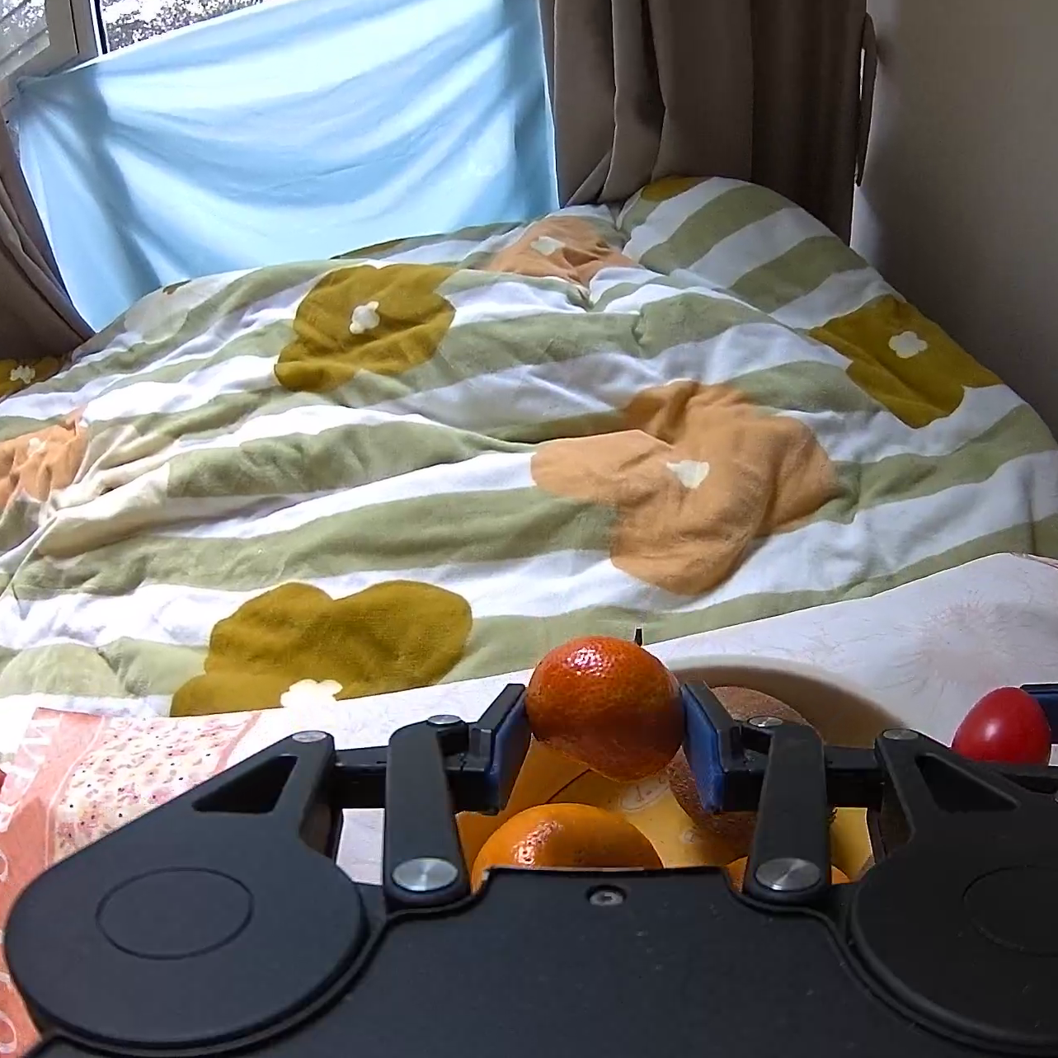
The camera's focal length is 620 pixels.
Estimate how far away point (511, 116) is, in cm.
101.4
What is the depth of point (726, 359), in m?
0.652
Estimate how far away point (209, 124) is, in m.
0.814
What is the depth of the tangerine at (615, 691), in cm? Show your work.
True size: about 2.9 cm
Edge pixels: (580, 761), (639, 646)
Size in pixels = sqrt((639 - 580)^2 + (761 - 646)^2) = 129 px
Depth = focal length * true size / size in pixels = 620 * 2.9 / 129 = 13.9 cm
